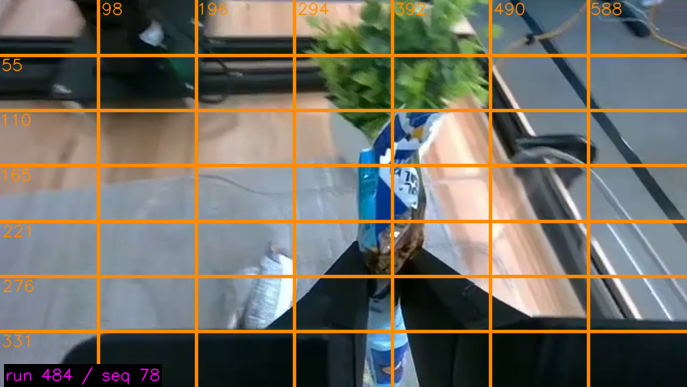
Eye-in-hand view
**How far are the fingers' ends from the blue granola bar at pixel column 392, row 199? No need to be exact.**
approximately 30 millimetres

